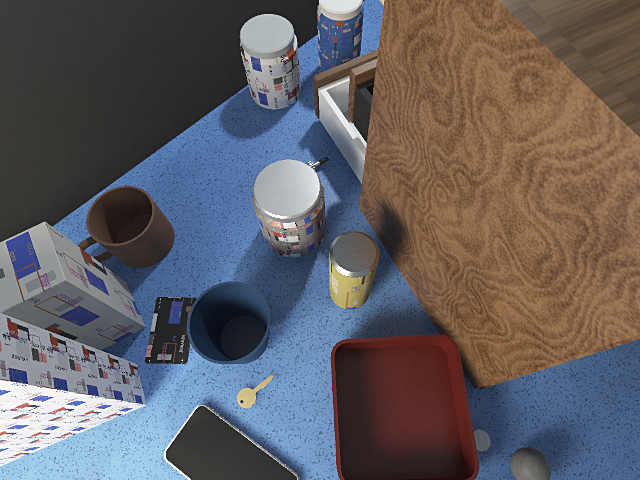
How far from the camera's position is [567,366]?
20.99 inches

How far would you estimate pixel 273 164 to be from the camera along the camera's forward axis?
0.525 metres

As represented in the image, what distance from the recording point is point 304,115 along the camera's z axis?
70.2 cm

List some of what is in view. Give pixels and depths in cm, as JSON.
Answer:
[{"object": "cup", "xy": [229, 324], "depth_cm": 56.0}, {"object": "box", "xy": [64, 289], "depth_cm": 40.5}]

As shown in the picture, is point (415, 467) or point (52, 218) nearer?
point (415, 467)

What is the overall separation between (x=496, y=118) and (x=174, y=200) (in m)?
0.492

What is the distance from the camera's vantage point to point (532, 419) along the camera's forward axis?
0.510m

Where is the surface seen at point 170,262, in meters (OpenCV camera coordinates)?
(-0.206, 0.031, 0.602)

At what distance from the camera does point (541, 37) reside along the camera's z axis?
0.219 metres

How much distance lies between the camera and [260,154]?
67.2cm

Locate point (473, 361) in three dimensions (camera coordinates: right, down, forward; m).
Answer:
(0.172, 0.136, 0.489)

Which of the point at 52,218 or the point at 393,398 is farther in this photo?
the point at 52,218

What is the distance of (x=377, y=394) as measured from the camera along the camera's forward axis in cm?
52.2

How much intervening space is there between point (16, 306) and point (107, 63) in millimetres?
485

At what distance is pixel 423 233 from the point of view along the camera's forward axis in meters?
0.459

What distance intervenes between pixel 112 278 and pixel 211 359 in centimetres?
18.1

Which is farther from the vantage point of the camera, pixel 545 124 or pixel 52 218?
pixel 52 218

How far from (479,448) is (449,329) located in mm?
136
